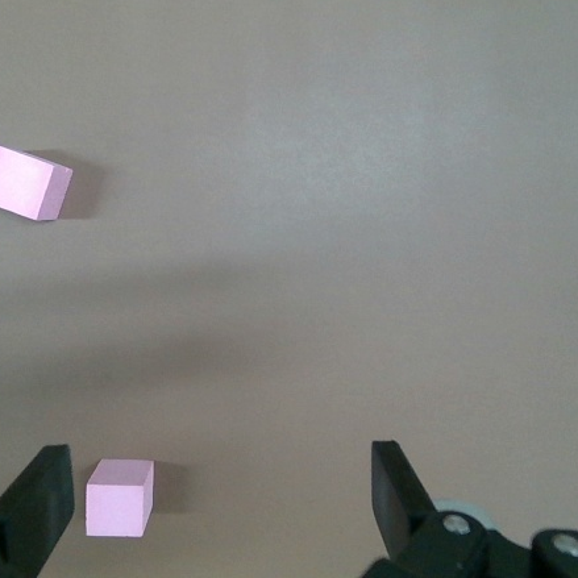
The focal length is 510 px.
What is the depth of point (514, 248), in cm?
58.0
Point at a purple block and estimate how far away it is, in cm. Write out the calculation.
Position in the image: (24, 183)
Edges: (16, 212), (34, 156)
Size in pixels = √((34 - 16)² + (212 - 156)²) = 59 px
Actual size ≈ 6.0 cm
Distance = focal length × actual size / size in pixels = 510 × 6.0 / 59 = 51.9 cm
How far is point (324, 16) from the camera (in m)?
0.552
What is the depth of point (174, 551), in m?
0.618
